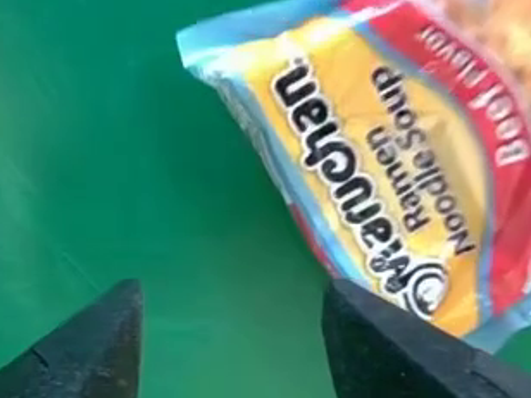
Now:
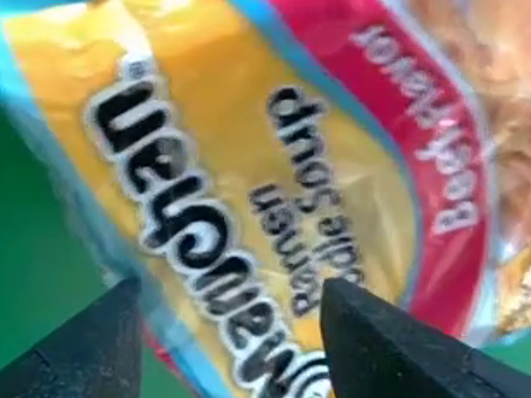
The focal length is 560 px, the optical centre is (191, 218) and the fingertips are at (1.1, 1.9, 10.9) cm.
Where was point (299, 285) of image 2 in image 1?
[407, 206]
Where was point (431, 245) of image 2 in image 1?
[498, 175]
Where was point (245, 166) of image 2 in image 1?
[362, 116]
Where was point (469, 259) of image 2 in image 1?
[529, 186]
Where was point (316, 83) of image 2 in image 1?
[398, 63]
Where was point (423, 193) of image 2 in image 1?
[482, 133]
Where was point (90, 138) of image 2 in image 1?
[274, 98]
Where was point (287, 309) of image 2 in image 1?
[401, 224]
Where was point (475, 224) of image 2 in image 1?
[527, 157]
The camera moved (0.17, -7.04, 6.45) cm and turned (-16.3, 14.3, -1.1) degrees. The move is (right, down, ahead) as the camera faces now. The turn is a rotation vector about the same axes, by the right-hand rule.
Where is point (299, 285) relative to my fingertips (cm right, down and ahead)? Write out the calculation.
Same point in image 1: (407, 206)
Lens distortion: small
Without the rotation = (407, 206) rotated by (16.3, -14.3, 1.1) degrees = (265, 49)
Shift in y = 49 − 285 = -236 px
Pixels from centre = 49 − 218 = -169 px
Depth = (focal length × move down − pixels from centre × move ahead) ÷ shift = (560 × (-7.04) − (-169) × 6.45) ÷ (-236) = (-3942.4 − (-1090.05)) ÷ (-236) = -2852.35 ÷ (-236) = 12.1 cm
Right of the camera = (x − centre x) × depth ÷ focal length = (299 − 191) × 12.1 ÷ 560 = 2.3 cm
Down from the camera = (y − centre y) × depth ÷ focal length = (285 − 218) × 12.1 ÷ 560 = 1.4 cm
From the fingertips = (right, down, depth) − fingertips = (2.3, 1.4, 12.1) − (1.1, 1.9, 10.9) = (1.2, -0.5, 1.2) cm
Between the fingers? maybe
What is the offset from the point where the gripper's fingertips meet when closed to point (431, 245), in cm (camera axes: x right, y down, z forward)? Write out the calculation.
Same point in image 1: (498, 175)
Lens distortion: small
Without the rotation = (498, 175) rotated by (16.3, -14.3, 1.1) degrees = (349, 23)
Shift in y = 23 − 245 = -222 px
Pixels from centre = 23 − 218 = -195 px
Depth = (focal length × move down − pixels from centre × move ahead) ÷ shift = (560 × (-7.04) − (-195) × 6.45) ÷ (-222) = (-3942.4 − (-1257.75)) ÷ (-222) = -2684.65 ÷ (-222) = 12.1 cm
Right of the camera = (x − centre x) × depth ÷ focal length = (431 − 191) × 12.1 ÷ 560 = 5.2 cm
Down from the camera = (y − centre y) × depth ÷ focal length = (245 − 218) × 12.1 ÷ 560 = 0.6 cm
From the fingertips = (right, down, depth) − fingertips = (5.2, 0.6, 12.1) − (1.1, 1.9, 10.9) = (4.1, -1.3, 1.2) cm
Between the fingers? no
